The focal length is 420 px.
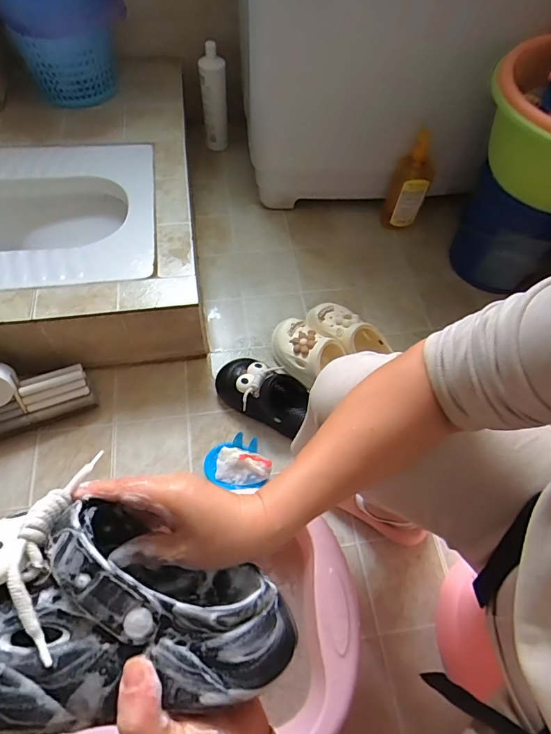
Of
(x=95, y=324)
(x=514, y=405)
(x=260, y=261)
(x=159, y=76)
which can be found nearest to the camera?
(x=514, y=405)

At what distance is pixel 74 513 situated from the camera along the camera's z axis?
0.273 m

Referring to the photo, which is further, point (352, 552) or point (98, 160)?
point (98, 160)

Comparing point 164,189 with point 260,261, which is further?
point 260,261

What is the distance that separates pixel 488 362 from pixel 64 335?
2.563 ft

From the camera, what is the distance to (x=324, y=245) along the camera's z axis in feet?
3.707

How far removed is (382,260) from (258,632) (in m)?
0.995

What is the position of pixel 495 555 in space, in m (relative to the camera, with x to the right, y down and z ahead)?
(0.239, 0.205, 0.455)

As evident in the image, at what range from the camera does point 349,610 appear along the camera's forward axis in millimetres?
549

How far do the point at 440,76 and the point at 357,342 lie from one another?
0.503 m

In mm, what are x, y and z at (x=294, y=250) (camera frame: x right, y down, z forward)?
(51, -307, 1115)

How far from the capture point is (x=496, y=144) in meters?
0.815

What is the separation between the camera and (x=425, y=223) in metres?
1.104

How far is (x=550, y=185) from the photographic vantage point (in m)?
0.895

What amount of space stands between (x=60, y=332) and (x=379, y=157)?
803 mm

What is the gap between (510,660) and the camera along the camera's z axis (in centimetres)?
40.3

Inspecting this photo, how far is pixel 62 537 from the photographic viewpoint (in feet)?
0.834

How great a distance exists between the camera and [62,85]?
1.085 m

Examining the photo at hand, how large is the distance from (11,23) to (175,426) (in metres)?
0.996

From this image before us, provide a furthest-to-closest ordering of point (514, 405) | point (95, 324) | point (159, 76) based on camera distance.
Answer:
point (159, 76) > point (95, 324) > point (514, 405)

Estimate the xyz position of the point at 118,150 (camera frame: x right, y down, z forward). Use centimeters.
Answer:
(-38.0, -52.4, 103.2)

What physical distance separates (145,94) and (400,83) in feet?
2.885

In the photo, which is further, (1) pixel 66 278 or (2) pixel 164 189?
(2) pixel 164 189
